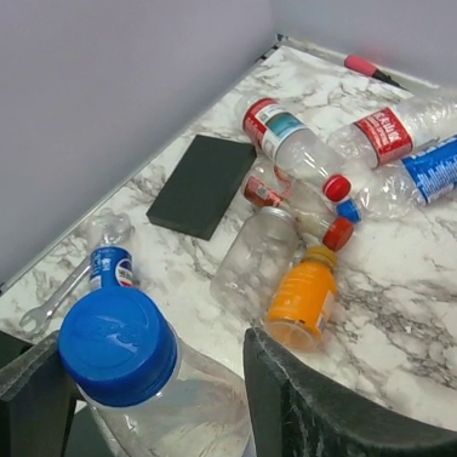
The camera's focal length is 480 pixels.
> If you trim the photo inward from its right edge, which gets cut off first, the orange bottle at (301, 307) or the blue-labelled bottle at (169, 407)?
the orange bottle
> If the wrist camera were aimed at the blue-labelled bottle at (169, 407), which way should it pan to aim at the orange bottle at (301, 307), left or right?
right
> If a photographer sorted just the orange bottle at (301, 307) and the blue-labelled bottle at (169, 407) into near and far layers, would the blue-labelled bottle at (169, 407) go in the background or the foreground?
the foreground
